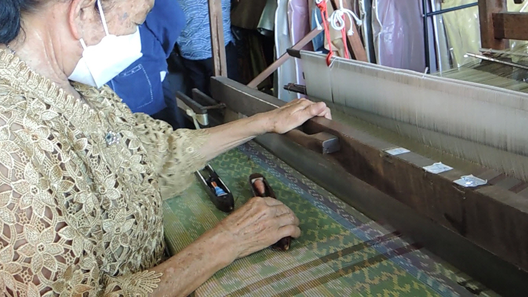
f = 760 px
is the camera less than 6 m away from the shirt pocket
Yes or no?
Answer:
yes
Let me know whether the white paper tag near 470,181 is farther from the camera than 0.7 m. Yes or no?
Answer:
yes
Please identify which of point 317,229 and the wooden loom support near 282,59 is nearest the camera.
Answer:
point 317,229
